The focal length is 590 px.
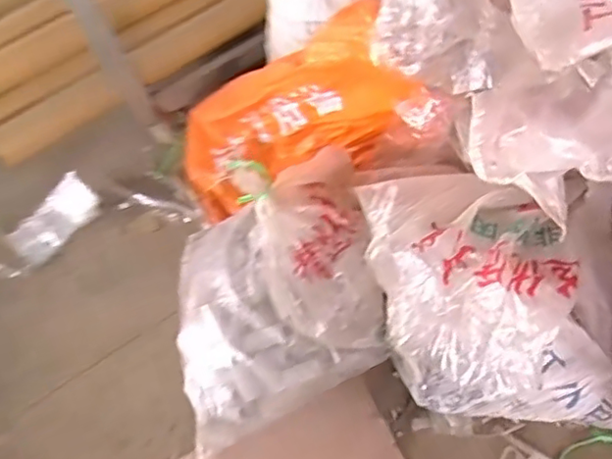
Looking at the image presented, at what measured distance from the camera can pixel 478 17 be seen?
90.8 centimetres

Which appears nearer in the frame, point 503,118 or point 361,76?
point 503,118

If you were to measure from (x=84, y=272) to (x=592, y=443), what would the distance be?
48.65 inches

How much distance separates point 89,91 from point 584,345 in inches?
51.79

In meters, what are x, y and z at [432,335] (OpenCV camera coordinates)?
(0.214, 0.181, 0.999)

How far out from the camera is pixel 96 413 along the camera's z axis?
142.4cm

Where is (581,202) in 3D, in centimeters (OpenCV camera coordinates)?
(48.8, -4.8, 104.3)

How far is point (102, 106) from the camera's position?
1596 millimetres

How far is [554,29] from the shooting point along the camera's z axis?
0.80m

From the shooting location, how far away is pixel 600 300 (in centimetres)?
101.5

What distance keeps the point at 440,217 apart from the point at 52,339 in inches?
40.04

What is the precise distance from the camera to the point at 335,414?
1.21 meters

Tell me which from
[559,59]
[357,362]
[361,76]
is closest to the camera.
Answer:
[559,59]

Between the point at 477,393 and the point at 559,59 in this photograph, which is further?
the point at 477,393

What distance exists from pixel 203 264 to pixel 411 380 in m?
0.52

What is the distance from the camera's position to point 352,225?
3.582ft

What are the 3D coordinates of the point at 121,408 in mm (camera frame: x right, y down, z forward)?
(-449, 435, 1435)

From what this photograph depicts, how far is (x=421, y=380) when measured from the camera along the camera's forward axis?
3.627ft

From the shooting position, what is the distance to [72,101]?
5.112 ft

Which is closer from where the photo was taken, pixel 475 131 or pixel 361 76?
pixel 475 131

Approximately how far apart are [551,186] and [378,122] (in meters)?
0.36

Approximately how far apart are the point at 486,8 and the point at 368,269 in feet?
1.55

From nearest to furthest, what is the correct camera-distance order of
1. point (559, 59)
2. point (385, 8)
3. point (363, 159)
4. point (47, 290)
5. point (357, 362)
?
point (559, 59) → point (385, 8) → point (357, 362) → point (363, 159) → point (47, 290)
